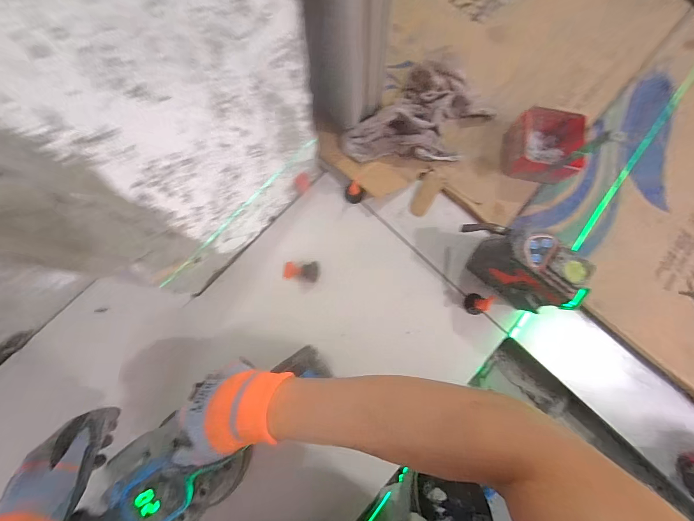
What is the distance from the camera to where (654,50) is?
22.02 inches

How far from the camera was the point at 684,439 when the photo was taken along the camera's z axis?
1.436ft

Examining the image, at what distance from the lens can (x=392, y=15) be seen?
0.540 m

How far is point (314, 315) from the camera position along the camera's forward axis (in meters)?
0.485

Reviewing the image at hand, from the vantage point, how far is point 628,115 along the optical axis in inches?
20.93

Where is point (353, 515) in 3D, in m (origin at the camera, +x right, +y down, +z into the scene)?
(0.010, 0.357, 0.425)

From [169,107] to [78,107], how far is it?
5.5 cm

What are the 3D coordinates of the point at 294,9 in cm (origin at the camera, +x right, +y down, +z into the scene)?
(-4.1, -19.4, 23.5)

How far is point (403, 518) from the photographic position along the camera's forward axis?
17.78 inches

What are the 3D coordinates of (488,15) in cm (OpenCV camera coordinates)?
(26.0, -45.2, 55.9)

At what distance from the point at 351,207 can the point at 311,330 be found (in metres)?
0.210

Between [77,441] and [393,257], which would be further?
[393,257]

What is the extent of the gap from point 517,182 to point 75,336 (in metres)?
0.738

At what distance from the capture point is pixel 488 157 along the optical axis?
1.699 feet

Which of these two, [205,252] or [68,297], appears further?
[68,297]

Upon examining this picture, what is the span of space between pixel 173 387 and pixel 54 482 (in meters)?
0.165

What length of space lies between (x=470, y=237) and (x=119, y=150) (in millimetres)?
455

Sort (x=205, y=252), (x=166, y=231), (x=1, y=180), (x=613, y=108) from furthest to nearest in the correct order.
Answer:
(x=613, y=108), (x=205, y=252), (x=166, y=231), (x=1, y=180)

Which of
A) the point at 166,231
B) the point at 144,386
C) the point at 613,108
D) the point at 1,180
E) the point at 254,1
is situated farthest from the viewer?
the point at 613,108

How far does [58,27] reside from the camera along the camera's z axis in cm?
13.9

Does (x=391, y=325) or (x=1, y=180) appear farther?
(x=391, y=325)

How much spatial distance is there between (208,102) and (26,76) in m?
0.108

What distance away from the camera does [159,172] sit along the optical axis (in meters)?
0.247
